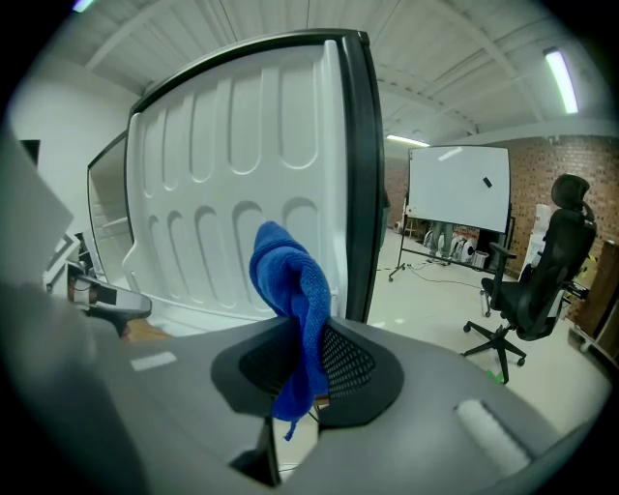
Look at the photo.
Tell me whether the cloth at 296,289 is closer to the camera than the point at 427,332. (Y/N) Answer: Y
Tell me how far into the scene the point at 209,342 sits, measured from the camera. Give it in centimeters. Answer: 4.0 cm
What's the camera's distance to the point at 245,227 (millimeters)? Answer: 161 mm
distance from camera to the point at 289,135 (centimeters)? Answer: 13.0 cm
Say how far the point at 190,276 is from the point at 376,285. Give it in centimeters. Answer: 195.7 cm
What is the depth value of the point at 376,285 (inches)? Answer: 69.9 in
